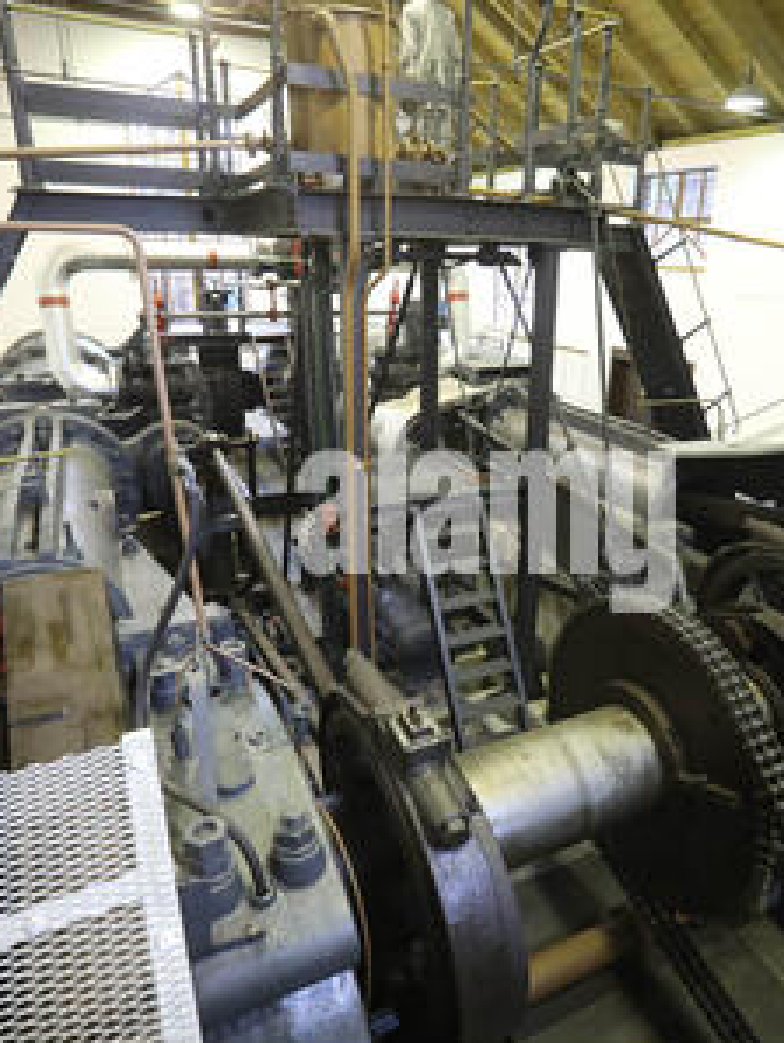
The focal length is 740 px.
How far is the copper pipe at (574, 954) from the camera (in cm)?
217.2
